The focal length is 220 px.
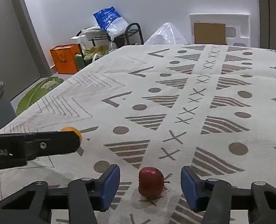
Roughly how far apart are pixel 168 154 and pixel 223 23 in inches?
58.48

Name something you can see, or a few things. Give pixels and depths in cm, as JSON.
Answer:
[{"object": "red fruit", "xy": [151, 180], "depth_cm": 16.5}]

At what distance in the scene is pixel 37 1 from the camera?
2226 mm

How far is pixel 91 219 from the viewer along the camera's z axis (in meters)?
0.063

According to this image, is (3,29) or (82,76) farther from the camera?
(3,29)

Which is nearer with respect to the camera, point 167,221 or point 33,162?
point 167,221

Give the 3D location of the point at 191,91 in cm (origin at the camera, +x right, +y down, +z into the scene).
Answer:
(7.1, -2.8, 28.3)

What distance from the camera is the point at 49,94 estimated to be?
15.35 inches

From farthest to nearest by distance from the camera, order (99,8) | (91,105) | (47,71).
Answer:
1. (47,71)
2. (99,8)
3. (91,105)

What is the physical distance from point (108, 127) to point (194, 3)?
5.005 ft

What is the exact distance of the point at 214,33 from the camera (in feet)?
4.767

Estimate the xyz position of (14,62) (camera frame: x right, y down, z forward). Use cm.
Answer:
(-151.6, -61.0, 231.0)

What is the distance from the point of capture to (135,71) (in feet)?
1.227

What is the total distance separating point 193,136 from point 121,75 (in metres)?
0.208

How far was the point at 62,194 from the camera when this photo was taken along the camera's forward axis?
0.085m

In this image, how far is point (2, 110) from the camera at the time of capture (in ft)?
4.475

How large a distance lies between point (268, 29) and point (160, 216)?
61.43 inches

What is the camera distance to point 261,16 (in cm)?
122.6
